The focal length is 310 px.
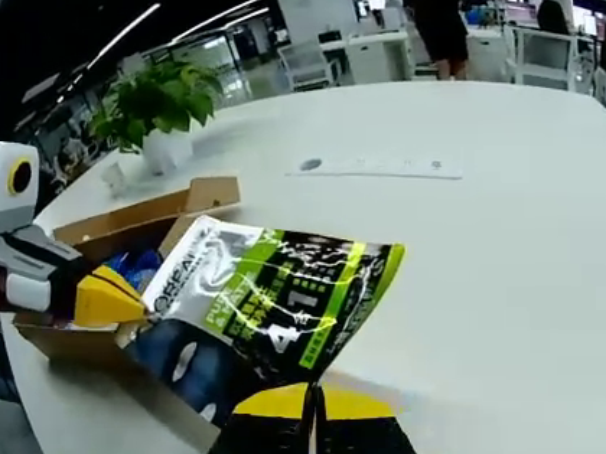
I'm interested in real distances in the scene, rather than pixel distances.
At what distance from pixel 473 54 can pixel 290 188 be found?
272.6 cm

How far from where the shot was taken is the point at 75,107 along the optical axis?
4.528 m

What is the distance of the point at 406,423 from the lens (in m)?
0.171

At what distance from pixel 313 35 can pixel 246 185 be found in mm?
5414

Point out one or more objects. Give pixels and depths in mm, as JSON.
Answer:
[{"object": "potted plant", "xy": [157, 103], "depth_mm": 632}, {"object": "pouch", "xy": [267, 304], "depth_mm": 156}]

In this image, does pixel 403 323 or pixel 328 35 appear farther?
pixel 328 35

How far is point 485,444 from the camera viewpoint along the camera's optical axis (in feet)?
0.449

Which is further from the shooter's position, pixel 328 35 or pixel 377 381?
pixel 328 35

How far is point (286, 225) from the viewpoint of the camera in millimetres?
401

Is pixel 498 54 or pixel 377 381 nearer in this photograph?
pixel 377 381

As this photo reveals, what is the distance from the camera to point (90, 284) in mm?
153

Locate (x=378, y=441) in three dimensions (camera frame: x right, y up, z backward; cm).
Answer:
(2.0, -5.7, -6.5)

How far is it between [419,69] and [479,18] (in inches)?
108.16

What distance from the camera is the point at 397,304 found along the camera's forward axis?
255 millimetres

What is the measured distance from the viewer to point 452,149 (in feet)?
1.463

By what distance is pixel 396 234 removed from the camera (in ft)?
1.077

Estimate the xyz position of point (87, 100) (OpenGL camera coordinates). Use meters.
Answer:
(-4.331, 2.615, -4.631)

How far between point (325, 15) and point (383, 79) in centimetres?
292.3
